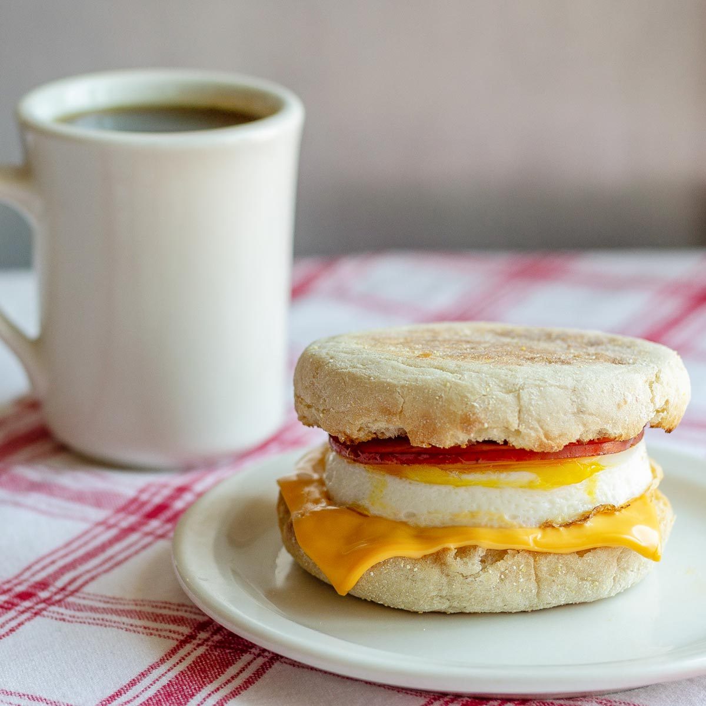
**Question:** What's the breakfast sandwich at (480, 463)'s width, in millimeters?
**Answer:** 96 mm

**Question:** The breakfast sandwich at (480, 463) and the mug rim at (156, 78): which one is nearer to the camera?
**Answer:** the breakfast sandwich

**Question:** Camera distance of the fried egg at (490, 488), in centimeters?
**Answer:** 36.4 cm

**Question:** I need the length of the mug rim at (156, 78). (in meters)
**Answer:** 0.088 m

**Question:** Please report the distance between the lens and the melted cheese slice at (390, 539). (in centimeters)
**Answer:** 36.2 cm

